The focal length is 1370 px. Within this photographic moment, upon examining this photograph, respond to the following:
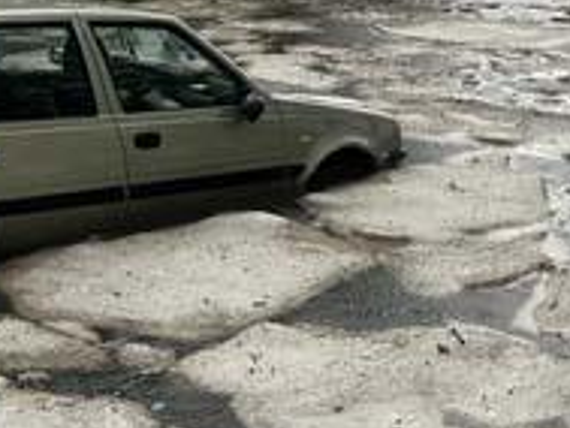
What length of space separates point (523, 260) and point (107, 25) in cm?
238

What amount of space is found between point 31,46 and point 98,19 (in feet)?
1.38

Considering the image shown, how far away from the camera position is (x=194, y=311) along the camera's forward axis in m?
6.01

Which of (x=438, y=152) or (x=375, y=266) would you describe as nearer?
(x=375, y=266)

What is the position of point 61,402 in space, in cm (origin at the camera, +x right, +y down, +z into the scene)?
(-81, 69, 509)

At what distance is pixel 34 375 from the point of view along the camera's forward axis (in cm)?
535

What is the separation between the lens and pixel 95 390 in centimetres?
522

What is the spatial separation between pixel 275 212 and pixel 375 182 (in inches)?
36.9

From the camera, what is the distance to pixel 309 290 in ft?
20.8

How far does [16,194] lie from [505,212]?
2.81m

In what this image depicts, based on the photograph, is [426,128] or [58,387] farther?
[426,128]

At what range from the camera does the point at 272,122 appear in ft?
24.6

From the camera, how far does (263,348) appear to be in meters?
5.64

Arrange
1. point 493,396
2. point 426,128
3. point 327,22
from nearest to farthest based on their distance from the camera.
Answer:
1. point 493,396
2. point 426,128
3. point 327,22

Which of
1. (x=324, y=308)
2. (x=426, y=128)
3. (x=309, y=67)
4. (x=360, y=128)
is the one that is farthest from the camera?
(x=309, y=67)

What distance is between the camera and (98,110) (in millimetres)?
6647

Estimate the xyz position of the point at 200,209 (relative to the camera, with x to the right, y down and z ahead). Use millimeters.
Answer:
(-442, -26, 7237)

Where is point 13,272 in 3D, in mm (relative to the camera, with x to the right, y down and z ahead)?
(-1257, 270, 6433)

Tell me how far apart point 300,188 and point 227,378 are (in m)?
2.59

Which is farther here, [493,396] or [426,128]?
[426,128]

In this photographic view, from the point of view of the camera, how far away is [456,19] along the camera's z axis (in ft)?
53.6

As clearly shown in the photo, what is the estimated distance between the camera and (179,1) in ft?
58.6

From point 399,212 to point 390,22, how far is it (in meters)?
8.76
